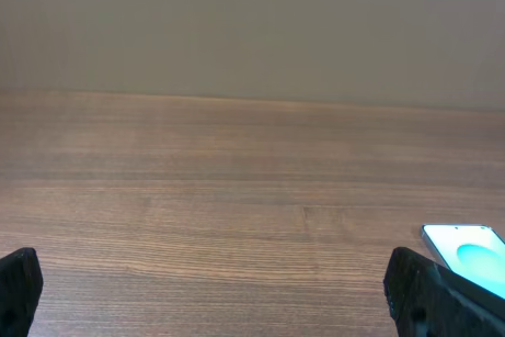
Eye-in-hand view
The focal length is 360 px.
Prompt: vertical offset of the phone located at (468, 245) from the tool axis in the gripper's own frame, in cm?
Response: Move 16.2 centimetres down.

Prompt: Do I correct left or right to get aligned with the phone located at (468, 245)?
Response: Right, as far as I can tell.

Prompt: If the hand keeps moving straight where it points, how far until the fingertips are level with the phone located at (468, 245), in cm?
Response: 18.4 centimetres.

